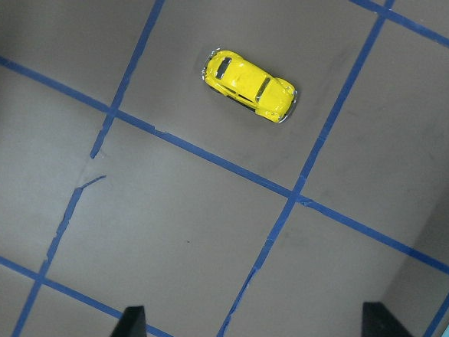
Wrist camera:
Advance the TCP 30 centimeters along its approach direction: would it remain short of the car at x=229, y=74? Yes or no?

No.

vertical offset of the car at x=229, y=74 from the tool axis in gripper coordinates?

Up by 15.8 centimeters.

